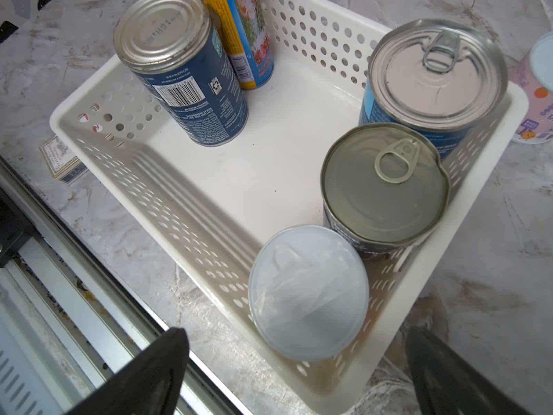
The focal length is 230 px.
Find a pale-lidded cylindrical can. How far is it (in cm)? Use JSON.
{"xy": [168, 46], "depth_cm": 19.0}
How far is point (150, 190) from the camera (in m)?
0.260
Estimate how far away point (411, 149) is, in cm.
14.3
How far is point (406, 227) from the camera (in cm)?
13.1
